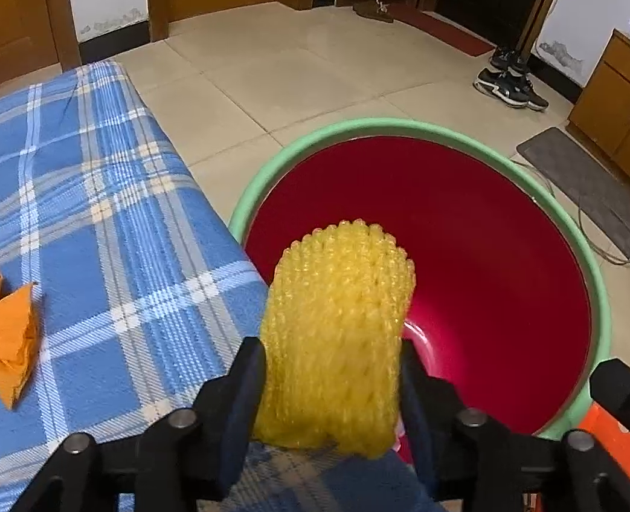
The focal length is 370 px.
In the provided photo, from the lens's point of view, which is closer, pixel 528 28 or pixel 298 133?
pixel 298 133

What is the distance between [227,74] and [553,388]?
1.442m

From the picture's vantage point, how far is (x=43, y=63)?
4.186ft

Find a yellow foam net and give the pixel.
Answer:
(338, 330)

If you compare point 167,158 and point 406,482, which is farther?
point 167,158

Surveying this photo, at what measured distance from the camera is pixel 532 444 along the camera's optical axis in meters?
0.069

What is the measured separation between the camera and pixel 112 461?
0.067 metres

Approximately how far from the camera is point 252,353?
0.106m

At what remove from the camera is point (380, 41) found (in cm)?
165.6

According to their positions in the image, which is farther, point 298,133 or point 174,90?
point 174,90

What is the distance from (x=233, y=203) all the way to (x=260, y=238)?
718 millimetres

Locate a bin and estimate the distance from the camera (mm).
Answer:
(568, 239), 219 mm

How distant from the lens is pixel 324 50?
4.923 feet

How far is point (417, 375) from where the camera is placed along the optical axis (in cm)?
9.8

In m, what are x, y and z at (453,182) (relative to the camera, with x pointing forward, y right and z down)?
(0.282, 0.112, -0.060)

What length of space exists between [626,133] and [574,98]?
70.4cm

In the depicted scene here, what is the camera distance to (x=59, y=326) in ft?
0.453

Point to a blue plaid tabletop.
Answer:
[84, 227]

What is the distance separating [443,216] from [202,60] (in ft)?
4.691

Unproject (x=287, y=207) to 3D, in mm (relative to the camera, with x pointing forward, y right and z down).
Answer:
(254, -19, -33)
